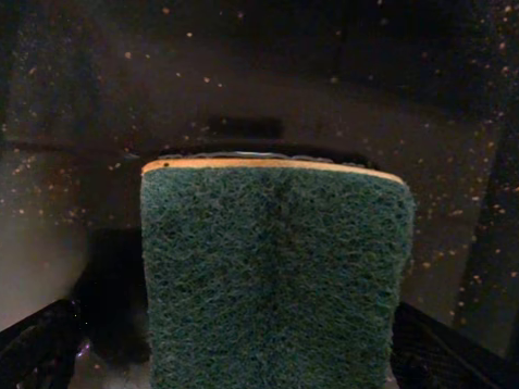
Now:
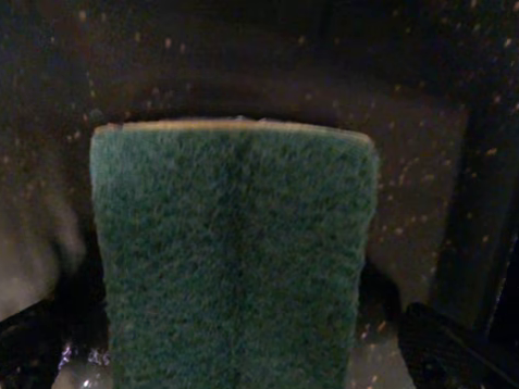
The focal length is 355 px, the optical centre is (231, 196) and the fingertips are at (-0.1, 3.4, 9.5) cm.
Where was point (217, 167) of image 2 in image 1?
[257, 206]
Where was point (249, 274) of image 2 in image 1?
[284, 309]
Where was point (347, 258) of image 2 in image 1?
[382, 297]
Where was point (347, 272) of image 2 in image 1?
[382, 311]
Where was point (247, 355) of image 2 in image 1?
[279, 387]
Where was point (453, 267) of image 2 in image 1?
[480, 301]
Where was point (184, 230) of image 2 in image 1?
[225, 266]
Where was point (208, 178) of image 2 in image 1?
[249, 217]
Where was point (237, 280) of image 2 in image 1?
[272, 314]
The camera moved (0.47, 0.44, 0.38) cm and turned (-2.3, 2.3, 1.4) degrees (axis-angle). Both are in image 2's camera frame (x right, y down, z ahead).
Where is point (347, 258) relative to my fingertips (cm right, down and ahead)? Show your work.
Match in image 1: (382, 297)
Lens distortion: small, but there's too little parallax to triangulate reliably
Depth ≈ 7.8 cm
Right of the camera = (x - centre x) * depth / focal length = (347 - 231) * 7.8 / 355 = 2.5 cm
Down from the camera = (y - centre y) * depth / focal length = (258 - 196) * 7.8 / 355 = 1.4 cm
Offset = (right, down, depth) - fingertips = (2.5, 1.4, 7.8) - (-0.1, 3.4, 9.5) = (2.6, -2.0, -1.7) cm
If I closed now, would that point be between the fingertips? no
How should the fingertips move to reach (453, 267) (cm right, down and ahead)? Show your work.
Match in image 1: (480, 301)
Lens distortion: small, but there's too little parallax to triangulate reliably
Depth ≈ 10.1 cm
Right of the camera = (x - centre x) * depth / focal length = (453 - 231) * 10.1 / 355 = 6.3 cm
Down from the camera = (y - centre y) * depth / focal length = (267 - 196) * 10.1 / 355 = 2.0 cm
Offset = (right, down, depth) - fingertips = (6.3, 2.0, 10.1) - (-0.1, 3.4, 9.5) = (6.4, -1.4, 0.6) cm
If I closed now, would that point be between the fingertips? no
